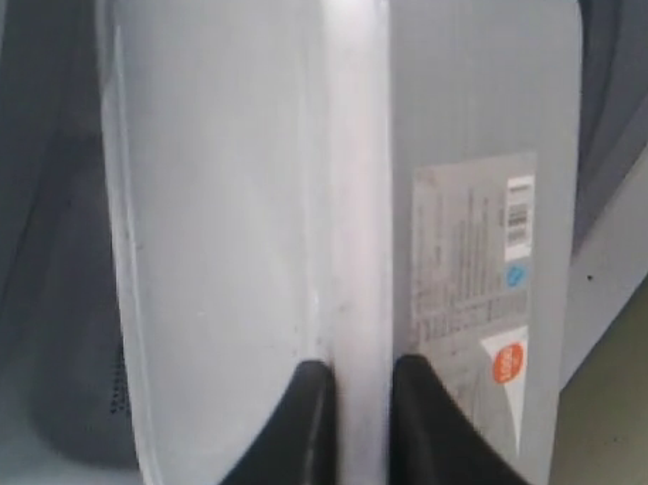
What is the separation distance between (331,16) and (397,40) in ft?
0.036

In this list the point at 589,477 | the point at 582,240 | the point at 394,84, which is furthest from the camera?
the point at 589,477

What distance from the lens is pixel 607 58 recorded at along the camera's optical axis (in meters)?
0.238

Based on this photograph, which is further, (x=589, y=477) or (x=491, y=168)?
(x=589, y=477)

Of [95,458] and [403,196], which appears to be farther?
[95,458]

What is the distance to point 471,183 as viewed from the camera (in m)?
0.127

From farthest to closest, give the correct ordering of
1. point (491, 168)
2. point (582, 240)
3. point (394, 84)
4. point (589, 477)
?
point (589, 477) → point (582, 240) → point (491, 168) → point (394, 84)

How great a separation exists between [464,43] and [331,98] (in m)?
0.029

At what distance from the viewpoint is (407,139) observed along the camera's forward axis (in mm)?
113

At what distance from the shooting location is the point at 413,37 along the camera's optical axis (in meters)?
0.111

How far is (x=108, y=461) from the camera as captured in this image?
0.964 ft

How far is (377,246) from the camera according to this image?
0.366 ft

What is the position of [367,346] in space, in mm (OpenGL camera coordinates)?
(7, -17, -112)

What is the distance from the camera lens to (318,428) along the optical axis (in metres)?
0.095

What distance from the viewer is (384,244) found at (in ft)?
0.367

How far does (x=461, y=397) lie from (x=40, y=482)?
0.205 m

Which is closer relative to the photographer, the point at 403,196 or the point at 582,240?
the point at 403,196

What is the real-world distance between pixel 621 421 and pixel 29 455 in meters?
0.231

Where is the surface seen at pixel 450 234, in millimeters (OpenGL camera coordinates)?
(23, 1, -124)

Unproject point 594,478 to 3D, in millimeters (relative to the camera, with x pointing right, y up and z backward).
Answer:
(107, -93, -275)

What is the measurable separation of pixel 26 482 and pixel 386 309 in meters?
0.217

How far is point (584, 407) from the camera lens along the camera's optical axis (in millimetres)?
289

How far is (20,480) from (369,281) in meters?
0.219
